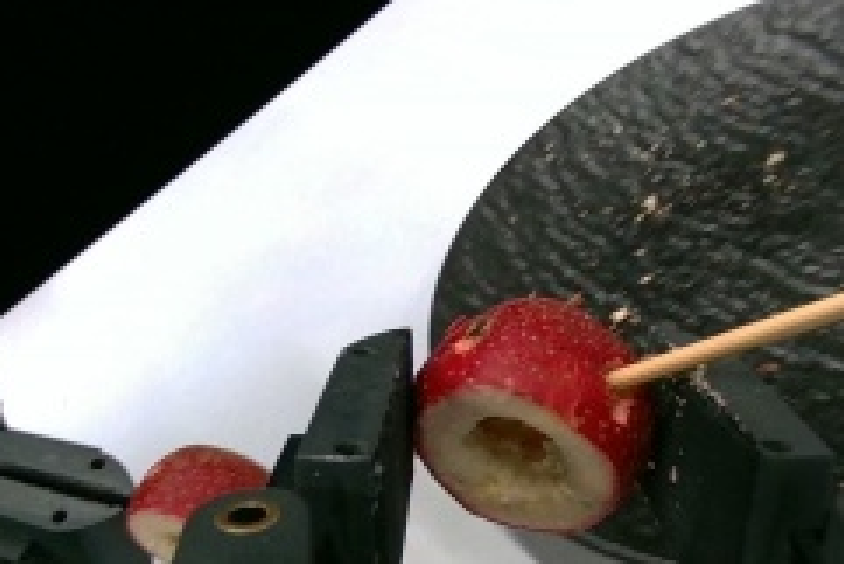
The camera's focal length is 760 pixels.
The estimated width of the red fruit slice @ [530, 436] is 3 centimetres.
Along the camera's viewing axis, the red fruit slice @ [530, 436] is 10 centimetres out.
